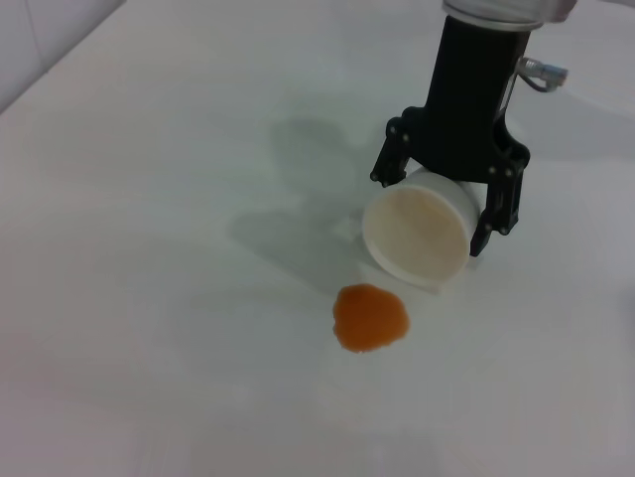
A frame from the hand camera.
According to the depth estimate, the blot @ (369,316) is 38.5cm from the camera.
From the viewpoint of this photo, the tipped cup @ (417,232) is 40.2cm away.
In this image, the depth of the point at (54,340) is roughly 35.4cm.
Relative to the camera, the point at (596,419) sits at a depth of 34.7cm.
